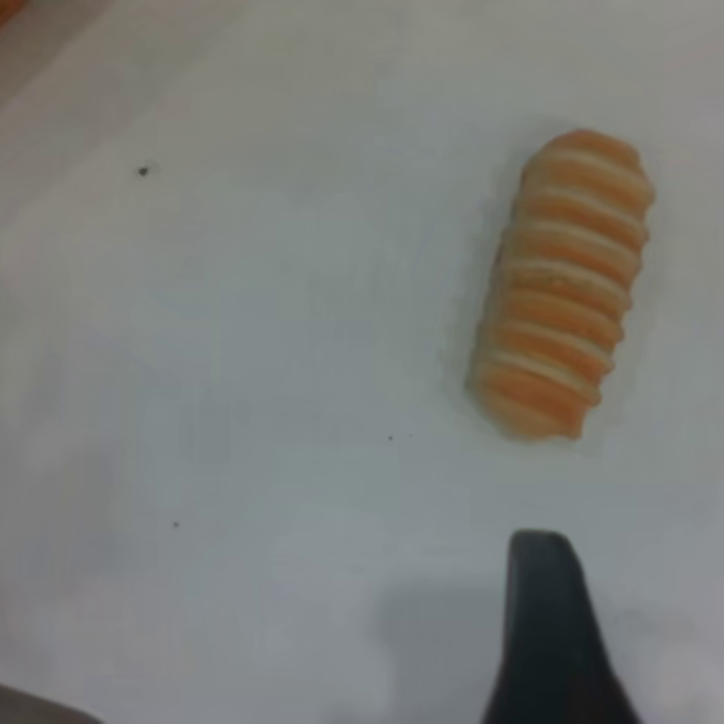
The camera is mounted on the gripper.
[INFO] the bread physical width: 63 millimetres
